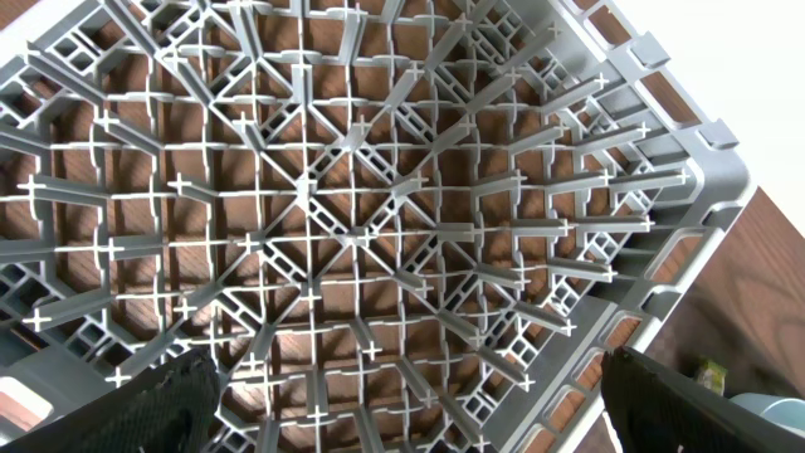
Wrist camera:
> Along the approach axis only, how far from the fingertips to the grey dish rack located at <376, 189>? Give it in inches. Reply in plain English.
For the fingertips to be even with the grey dish rack located at <376, 189>, the arm must advance 10.4 in.
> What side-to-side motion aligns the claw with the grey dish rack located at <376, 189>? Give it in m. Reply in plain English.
The lateral move that lines the hand up with the grey dish rack located at <376, 189> is 0.026 m to the left.
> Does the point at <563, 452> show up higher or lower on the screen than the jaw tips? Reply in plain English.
In the picture, the point at <563, 452> appears lower than the jaw tips.
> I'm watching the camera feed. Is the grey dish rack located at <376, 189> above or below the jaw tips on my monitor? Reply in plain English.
In the image, the grey dish rack located at <376, 189> is above the jaw tips.
